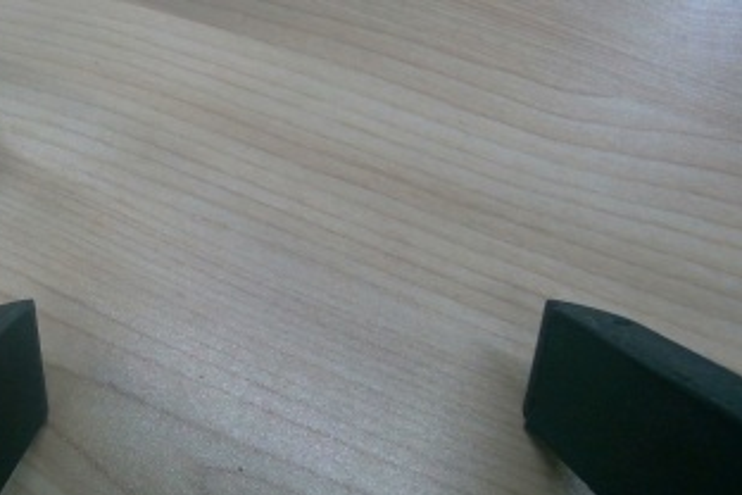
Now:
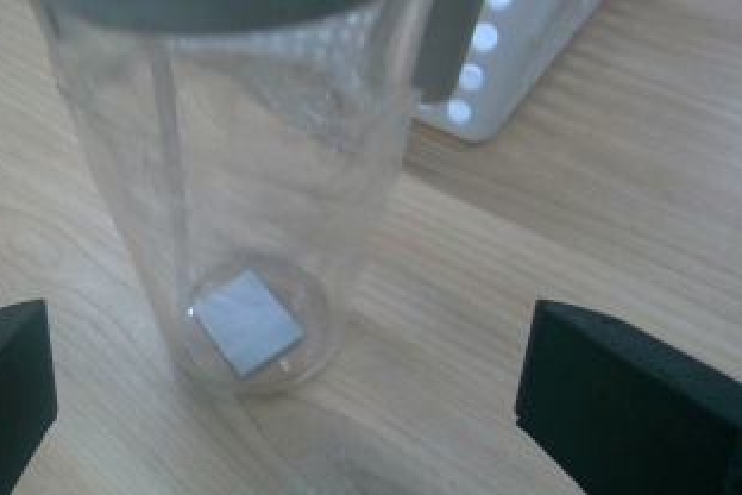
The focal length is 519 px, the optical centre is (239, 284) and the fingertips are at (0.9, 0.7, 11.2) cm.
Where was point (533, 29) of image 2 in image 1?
out of view
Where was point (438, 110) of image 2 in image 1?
out of view
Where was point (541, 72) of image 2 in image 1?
out of view
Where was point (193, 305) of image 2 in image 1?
out of view
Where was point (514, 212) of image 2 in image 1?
[232, 20]
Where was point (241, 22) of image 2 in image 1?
out of view
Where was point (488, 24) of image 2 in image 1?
out of view
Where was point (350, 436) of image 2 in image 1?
out of view
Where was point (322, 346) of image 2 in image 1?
out of view
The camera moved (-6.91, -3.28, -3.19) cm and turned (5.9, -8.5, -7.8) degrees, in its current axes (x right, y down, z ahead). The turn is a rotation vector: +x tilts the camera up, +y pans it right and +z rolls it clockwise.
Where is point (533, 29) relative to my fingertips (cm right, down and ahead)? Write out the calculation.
Match in image 1: out of view, so can't triangulate
Depth by eye ≈ 16.1 cm
Right of the camera = (x - centre x) · depth / focal length = (533 - 239) · 16.1 / 519 = 9.1 cm
Down from the camera = (y - centre y) · depth / focal length = (29 - 284) · 16.1 / 519 = -7.9 cm
Offset = (right, down, depth) - fingertips = (9.1, -7.9, 16.1) - (0.9, 0.7, 11.2) = (8.2, -8.6, 4.9) cm
Would closing now pinch that exact spot? no
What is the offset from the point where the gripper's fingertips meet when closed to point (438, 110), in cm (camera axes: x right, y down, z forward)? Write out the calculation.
Match in image 1: out of view, so can't triangulate
Depth by eye ≈ 19.8 cm
Right of the camera = (x - centre x) · depth / focal length = (438 - 239) · 19.8 / 519 = 7.6 cm
Down from the camera = (y - centre y) · depth / focal length = (110 - 284) · 19.8 / 519 = -6.6 cm
Offset = (right, down, depth) - fingertips = (7.6, -6.6, 19.8) - (0.9, 0.7, 11.2) = (6.7, -7.3, 8.6) cm
Would closing now pinch that exact spot? no
